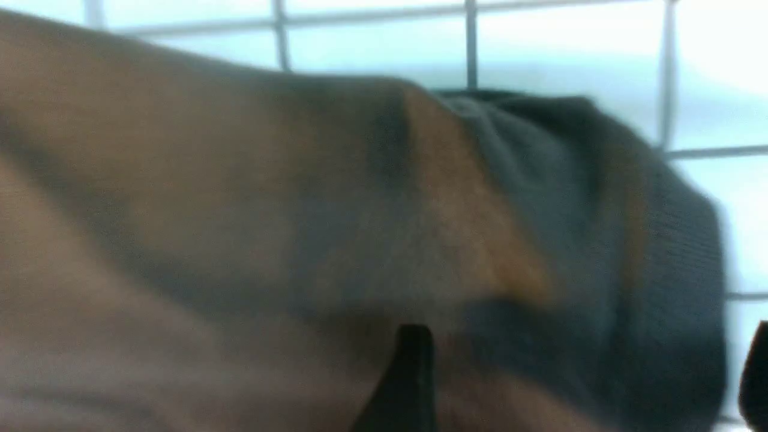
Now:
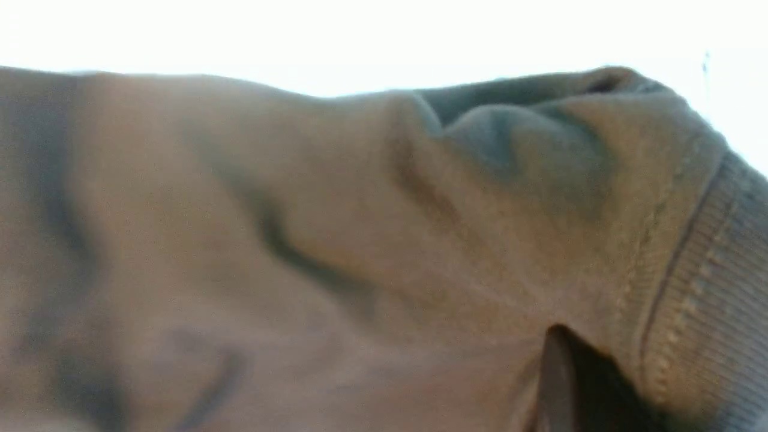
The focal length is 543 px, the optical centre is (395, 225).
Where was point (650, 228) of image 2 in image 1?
moved
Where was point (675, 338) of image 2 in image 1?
moved
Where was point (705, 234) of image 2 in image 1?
moved
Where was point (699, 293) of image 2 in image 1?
moved
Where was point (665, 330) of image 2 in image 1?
moved
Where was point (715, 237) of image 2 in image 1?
moved
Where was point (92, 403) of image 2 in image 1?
out of view
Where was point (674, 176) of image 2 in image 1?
moved
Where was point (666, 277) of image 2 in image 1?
moved
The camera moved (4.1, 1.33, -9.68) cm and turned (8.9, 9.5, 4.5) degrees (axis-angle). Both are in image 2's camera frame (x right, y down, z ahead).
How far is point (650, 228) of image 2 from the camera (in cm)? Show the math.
Same point in image 1: it moved, so can't triangulate
Estimated depth ≈ 9.1 cm
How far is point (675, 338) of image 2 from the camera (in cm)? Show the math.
Same point in image 1: it moved, so can't triangulate
Estimated depth ≈ 8.3 cm
